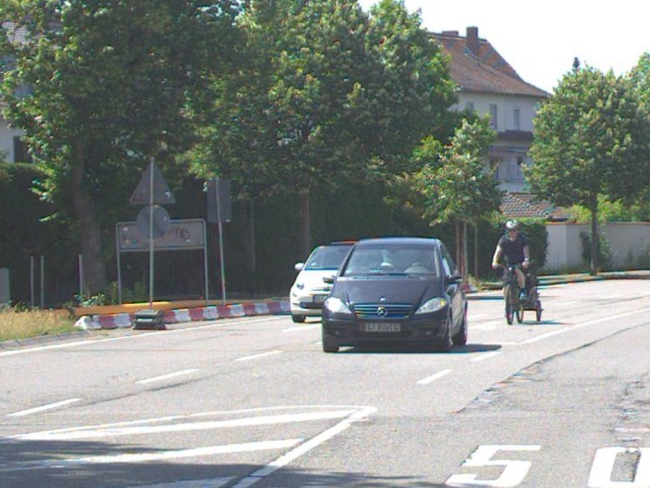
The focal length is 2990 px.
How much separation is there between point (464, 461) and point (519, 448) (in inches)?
67.1

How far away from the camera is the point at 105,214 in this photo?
69528 mm

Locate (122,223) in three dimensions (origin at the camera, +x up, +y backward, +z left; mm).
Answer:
(450, -69334, 4656)

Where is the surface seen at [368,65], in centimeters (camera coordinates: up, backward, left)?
(463, -7818, -115)

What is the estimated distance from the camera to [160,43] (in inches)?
2692

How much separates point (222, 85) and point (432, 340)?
95.9ft

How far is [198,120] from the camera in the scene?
226ft

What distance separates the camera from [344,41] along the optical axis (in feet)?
257

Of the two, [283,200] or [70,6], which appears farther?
[283,200]

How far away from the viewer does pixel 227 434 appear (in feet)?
82.4

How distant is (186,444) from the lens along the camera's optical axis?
23.9 meters

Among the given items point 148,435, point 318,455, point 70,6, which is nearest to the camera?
point 318,455

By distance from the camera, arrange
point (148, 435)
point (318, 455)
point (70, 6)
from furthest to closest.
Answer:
point (70, 6), point (148, 435), point (318, 455)

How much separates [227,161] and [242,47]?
1016cm

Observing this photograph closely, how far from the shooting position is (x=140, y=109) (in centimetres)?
6700

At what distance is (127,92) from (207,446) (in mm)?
42920

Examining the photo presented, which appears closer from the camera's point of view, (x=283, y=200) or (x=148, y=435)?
(x=148, y=435)

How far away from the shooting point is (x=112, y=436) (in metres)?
25.0

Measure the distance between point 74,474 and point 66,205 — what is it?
5321 centimetres

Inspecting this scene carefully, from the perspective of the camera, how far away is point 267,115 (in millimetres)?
78556

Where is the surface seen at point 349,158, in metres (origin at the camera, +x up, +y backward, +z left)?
(2.22, -78.17, -0.64)

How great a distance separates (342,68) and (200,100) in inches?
293
